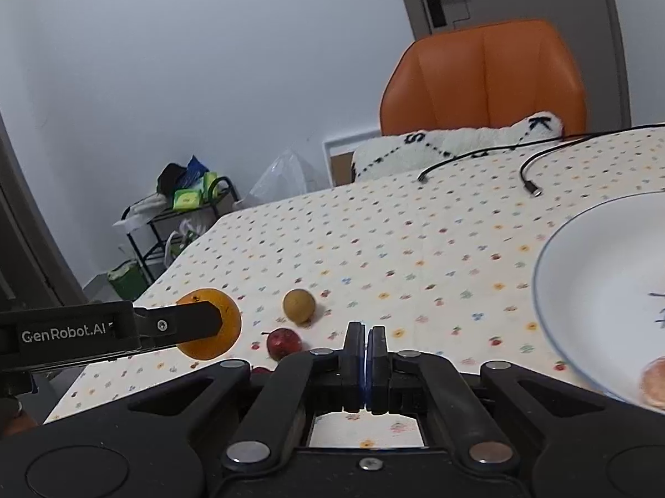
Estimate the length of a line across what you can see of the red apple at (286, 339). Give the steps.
Actual size ~ 2.4 cm
Edges: (267, 349), (298, 335)
Size in pixels = sqrt((298 - 267)**2 + (349 - 335)**2) = 34 px
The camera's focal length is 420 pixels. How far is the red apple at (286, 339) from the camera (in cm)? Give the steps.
Distance from the camera = focal length * actual size / size in pixels = 420 * 2.4 / 34 = 29.6 cm
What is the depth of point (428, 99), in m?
0.922
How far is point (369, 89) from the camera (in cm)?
165.8
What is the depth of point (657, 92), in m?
1.208
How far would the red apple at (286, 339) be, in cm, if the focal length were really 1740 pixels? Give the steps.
Distance from the camera = focal length * actual size / size in pixels = 1740 * 2.4 / 34 = 122.8 cm
